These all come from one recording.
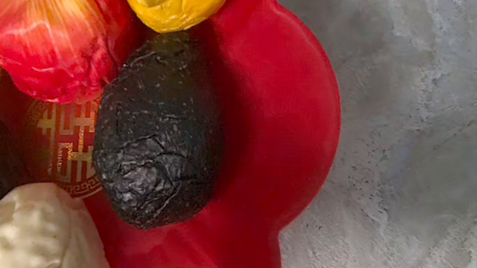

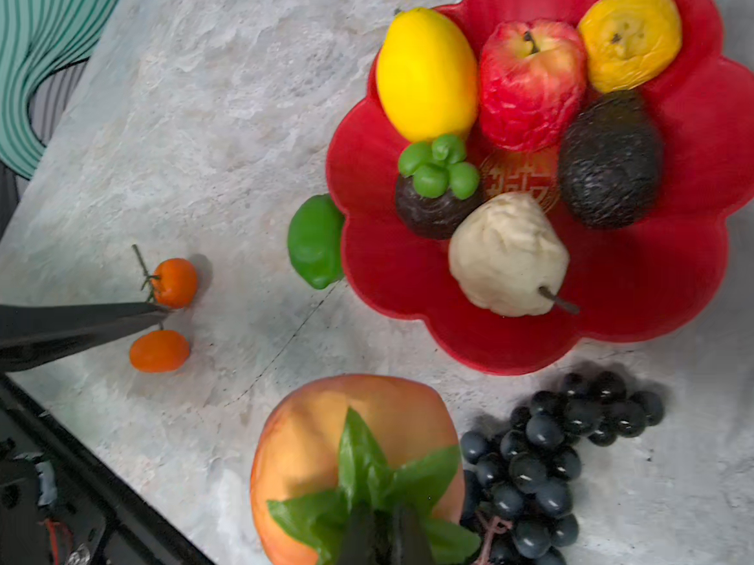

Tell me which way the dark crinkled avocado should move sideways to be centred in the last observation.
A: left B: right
A
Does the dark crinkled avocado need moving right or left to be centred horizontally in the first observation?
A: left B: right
B
